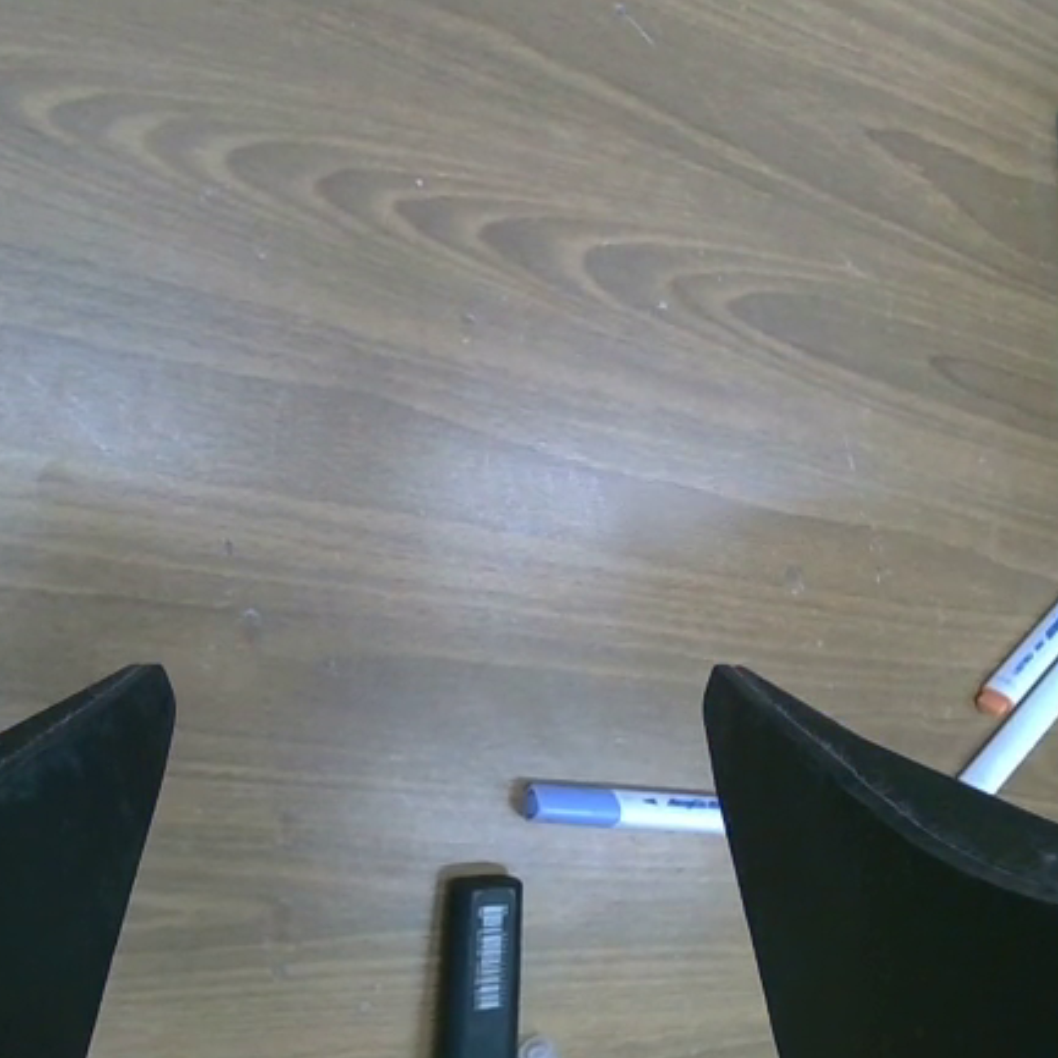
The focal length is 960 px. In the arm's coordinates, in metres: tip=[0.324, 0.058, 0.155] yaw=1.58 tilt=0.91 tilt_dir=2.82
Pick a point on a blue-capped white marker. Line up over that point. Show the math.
Blue-capped white marker: pixel (580, 805)
Going straight down, the gripper lands at: (269, 619)
Error right in the image ~ 0.097 m
Error up in the image ~ -0.063 m
Image right, in the arm's axes = (cos(yaw), sin(yaw)) = (cos(1.58), sin(1.58)) = (-0.009, 1.000)
Image up, in the arm's axes = (-sin(yaw), cos(yaw)) = (-1.000, -0.009)
Move = error right * image right + error up * image up = 0.097 * (-0.009, 1.000) + (-0.063) * (-1.000, -0.009) = (0.062, 0.098) m
New position = tip + move = (0.324, 0.058) + (0.062, 0.098) = (0.386, 0.156) m
Length of the move = sqrt(0.062**2 + 0.098**2) = 0.116 m
Lined up already (within 0.02 m)? 0.116 >= 0.02, so no
